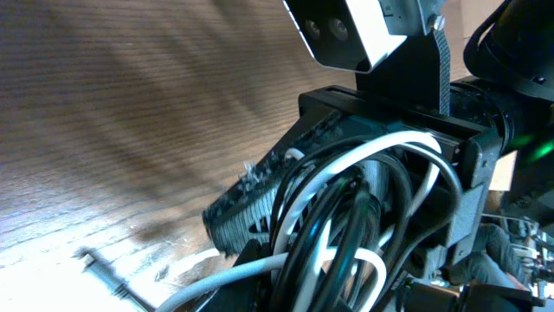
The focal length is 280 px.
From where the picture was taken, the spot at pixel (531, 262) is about 73.7 in away.
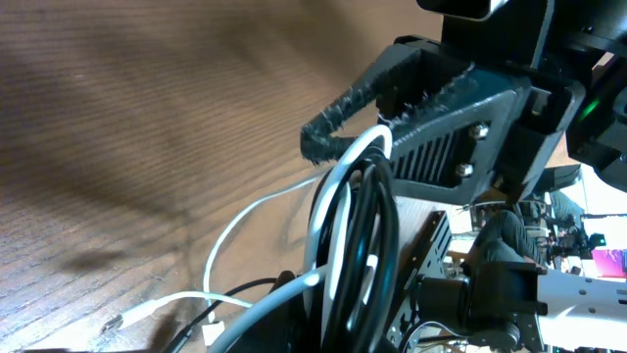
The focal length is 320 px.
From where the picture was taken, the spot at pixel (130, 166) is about 7.8 in away.
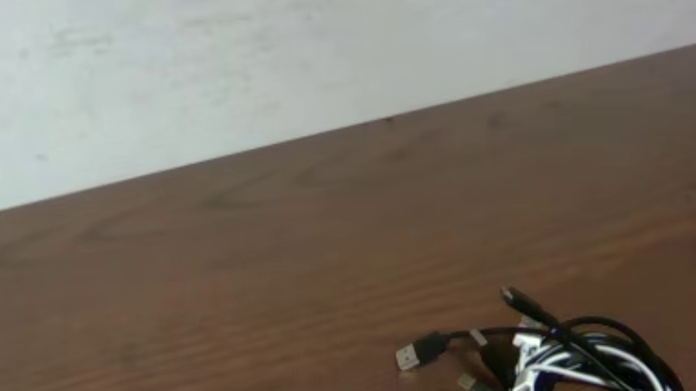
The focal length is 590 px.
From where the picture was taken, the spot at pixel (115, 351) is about 14.3 in away.
